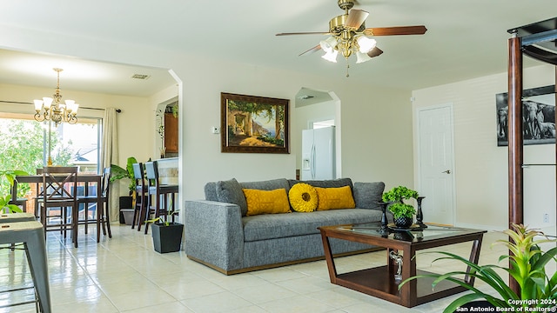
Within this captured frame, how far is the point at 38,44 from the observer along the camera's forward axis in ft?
13.5

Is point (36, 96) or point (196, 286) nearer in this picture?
point (196, 286)

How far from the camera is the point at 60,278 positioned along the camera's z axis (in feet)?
11.0

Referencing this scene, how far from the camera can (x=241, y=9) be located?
3646 millimetres

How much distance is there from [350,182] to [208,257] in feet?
7.20

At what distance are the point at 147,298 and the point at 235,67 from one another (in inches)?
132

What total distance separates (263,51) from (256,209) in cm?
202

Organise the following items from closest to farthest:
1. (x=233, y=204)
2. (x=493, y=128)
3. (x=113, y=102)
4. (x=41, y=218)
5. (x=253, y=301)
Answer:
(x=253, y=301) < (x=233, y=204) < (x=41, y=218) < (x=493, y=128) < (x=113, y=102)

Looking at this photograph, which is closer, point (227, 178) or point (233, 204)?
point (233, 204)

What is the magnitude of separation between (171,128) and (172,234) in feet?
11.8

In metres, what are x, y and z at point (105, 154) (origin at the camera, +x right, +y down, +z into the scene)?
(-3.14, -0.04, 7.37)

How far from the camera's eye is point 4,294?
288cm

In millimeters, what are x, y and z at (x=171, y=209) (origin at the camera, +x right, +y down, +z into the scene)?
(-1554, 780, 5910)

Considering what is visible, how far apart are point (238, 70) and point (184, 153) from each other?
1.35 metres

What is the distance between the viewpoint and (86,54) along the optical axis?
4359 mm

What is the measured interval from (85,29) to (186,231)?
2.29 meters

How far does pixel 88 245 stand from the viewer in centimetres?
488

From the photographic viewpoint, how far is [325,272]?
3.53 m

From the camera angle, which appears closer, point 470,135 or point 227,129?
point 227,129

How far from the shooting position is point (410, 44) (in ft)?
15.4

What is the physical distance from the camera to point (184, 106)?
4930 millimetres

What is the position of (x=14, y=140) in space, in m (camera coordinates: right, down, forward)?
(-4.40, -0.27, 6.76)

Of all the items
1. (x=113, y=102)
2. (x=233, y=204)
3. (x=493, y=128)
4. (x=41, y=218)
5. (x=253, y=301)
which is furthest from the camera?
(x=113, y=102)
